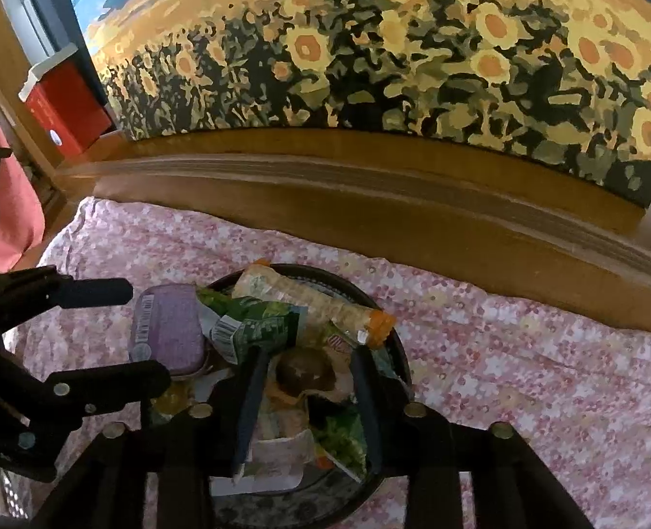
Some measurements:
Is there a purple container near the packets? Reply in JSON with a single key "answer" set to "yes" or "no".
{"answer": "yes"}
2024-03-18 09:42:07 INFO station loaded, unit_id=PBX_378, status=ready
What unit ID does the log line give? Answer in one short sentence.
The unit ID is PBX_378.
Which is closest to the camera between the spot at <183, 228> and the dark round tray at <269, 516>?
The dark round tray at <269, 516>
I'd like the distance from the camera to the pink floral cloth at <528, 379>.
~5.1 inches
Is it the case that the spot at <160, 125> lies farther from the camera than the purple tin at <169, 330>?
Yes
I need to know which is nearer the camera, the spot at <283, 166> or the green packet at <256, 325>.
The green packet at <256, 325>
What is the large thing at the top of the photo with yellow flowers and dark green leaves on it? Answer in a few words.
A picture of sunflowers
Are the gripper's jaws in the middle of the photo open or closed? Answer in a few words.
They are open
